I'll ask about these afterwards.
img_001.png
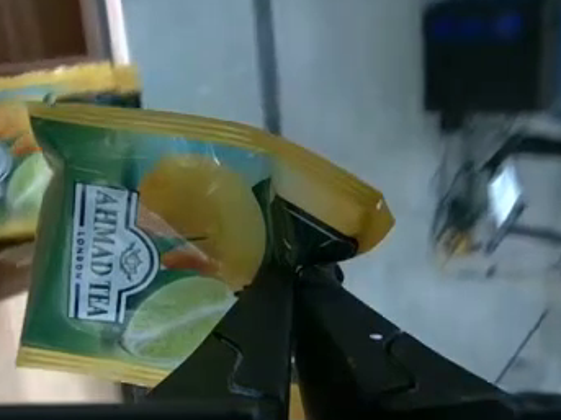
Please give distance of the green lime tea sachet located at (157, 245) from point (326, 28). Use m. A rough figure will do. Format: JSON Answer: {"value_m": 1.8}
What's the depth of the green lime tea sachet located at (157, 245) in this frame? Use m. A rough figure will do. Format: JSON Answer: {"value_m": 0.1}
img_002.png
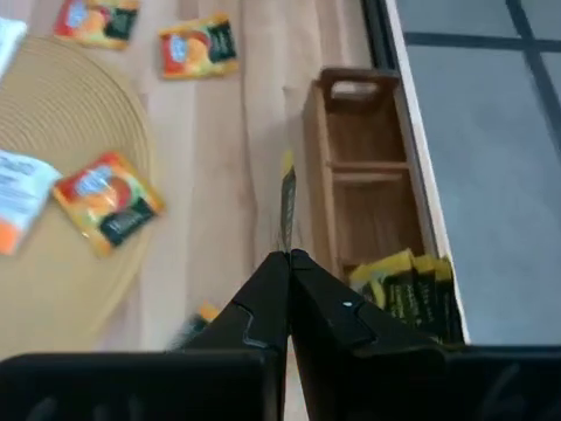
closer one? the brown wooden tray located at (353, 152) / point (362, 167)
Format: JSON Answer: {"value": "point (362, 167)"}
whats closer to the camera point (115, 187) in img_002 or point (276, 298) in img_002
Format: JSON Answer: {"value": "point (276, 298) in img_002"}
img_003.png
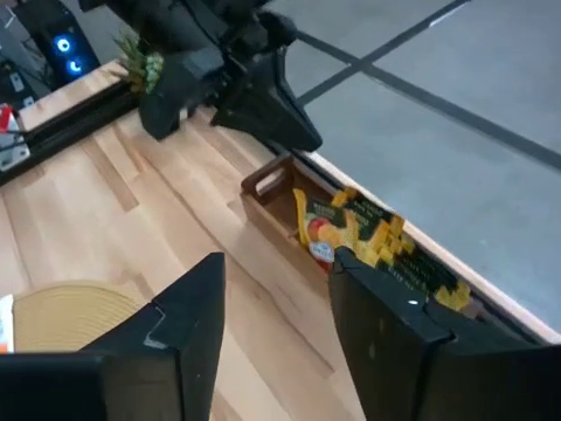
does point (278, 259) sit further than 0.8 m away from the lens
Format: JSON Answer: {"value": false}
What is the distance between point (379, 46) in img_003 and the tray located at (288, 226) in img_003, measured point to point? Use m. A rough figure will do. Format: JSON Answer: {"value_m": 1.9}
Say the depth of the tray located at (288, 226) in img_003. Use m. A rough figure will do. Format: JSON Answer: {"value_m": 0.4}
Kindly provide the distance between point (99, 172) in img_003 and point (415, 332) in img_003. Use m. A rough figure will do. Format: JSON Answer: {"value_m": 0.6}
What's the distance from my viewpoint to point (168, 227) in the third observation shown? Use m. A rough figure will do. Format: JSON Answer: {"value_m": 0.5}
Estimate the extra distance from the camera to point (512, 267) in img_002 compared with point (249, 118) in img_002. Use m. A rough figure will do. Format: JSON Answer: {"value_m": 0.9}
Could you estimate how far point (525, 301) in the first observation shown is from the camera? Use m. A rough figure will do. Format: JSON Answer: {"value_m": 4.0}
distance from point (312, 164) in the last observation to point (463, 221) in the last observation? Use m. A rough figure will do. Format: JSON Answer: {"value_m": 1.1}
